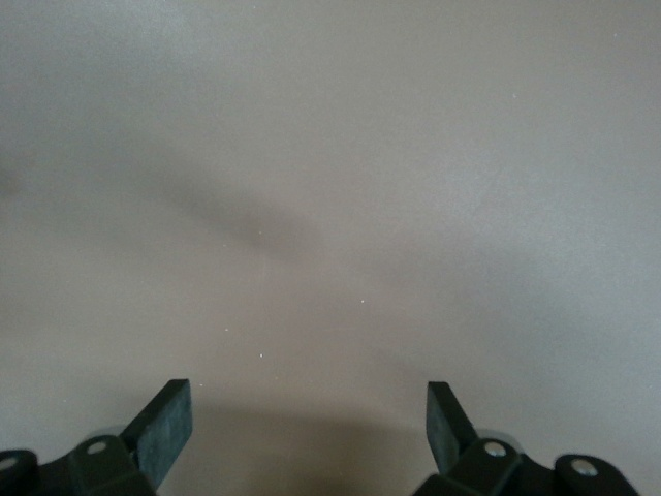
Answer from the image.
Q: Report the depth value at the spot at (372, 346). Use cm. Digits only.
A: 33.1
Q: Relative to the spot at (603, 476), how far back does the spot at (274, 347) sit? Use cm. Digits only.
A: 23.8
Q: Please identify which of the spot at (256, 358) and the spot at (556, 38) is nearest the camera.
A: spot at (556, 38)
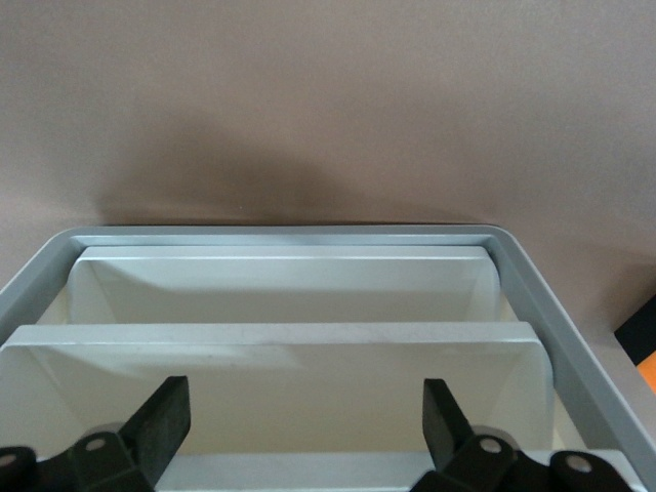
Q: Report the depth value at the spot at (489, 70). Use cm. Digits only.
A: 19.9
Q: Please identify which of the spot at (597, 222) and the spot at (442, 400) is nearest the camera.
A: spot at (442, 400)
